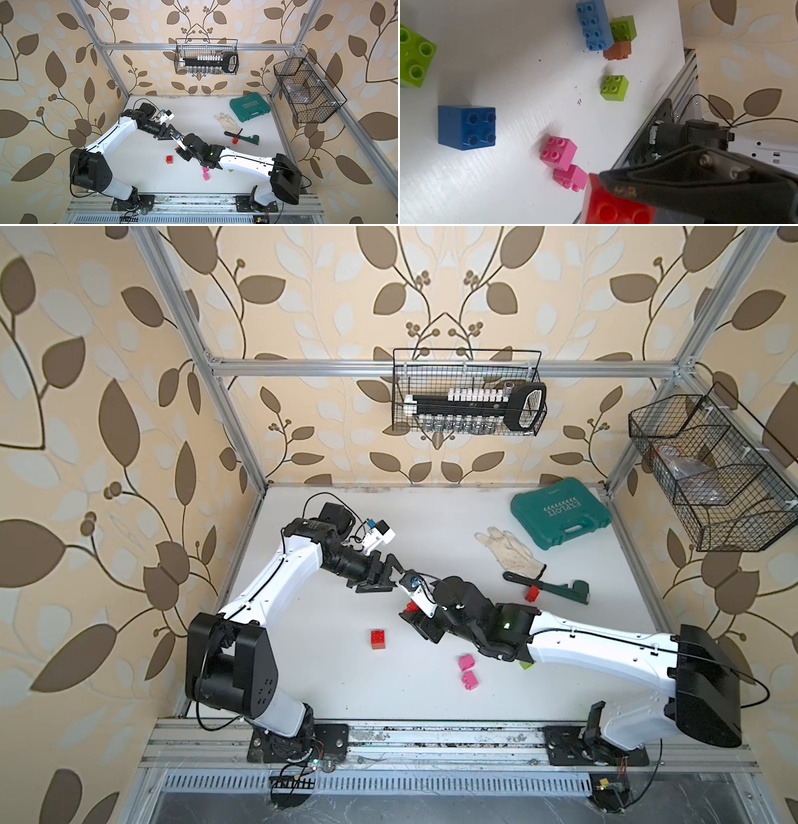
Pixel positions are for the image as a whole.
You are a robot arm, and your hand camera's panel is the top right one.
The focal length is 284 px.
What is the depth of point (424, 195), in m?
0.24
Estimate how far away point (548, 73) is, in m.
0.34
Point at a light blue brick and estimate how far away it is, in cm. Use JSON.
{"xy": [594, 22], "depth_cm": 37.0}
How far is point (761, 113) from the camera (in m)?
0.76
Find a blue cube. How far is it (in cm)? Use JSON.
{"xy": [466, 127], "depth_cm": 22.4}
